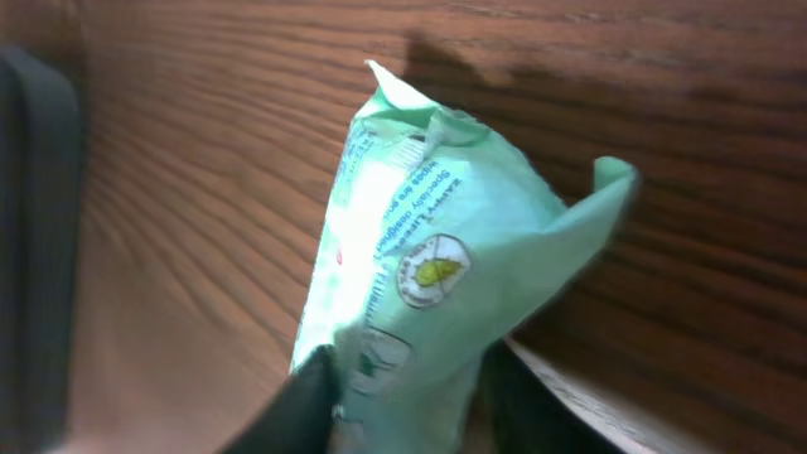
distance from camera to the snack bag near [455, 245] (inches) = 2.9
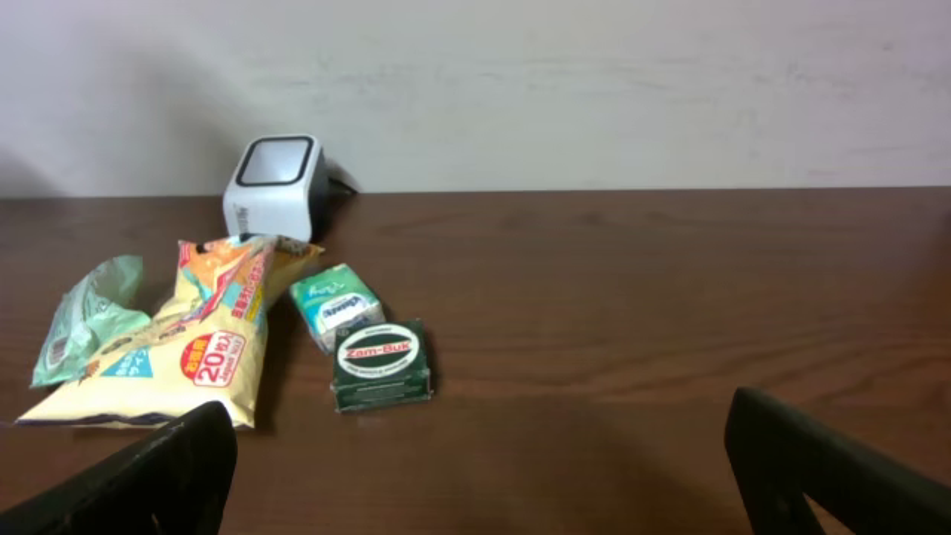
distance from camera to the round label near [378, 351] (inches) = 12.8
